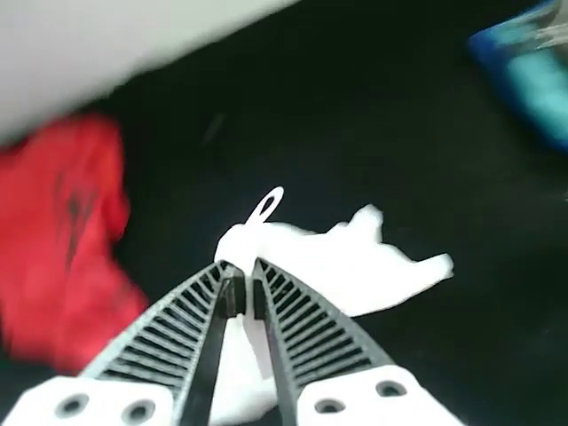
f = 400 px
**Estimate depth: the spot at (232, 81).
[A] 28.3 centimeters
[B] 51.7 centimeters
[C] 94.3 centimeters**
B

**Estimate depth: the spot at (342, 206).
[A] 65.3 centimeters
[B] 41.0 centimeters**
B

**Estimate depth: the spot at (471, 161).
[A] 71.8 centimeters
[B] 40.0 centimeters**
B

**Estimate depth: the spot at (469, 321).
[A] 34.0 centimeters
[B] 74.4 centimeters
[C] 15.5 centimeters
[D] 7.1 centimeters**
A

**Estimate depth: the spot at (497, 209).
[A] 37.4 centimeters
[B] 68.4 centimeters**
A

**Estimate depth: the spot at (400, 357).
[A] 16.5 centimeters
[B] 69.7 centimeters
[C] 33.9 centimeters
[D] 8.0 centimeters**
C

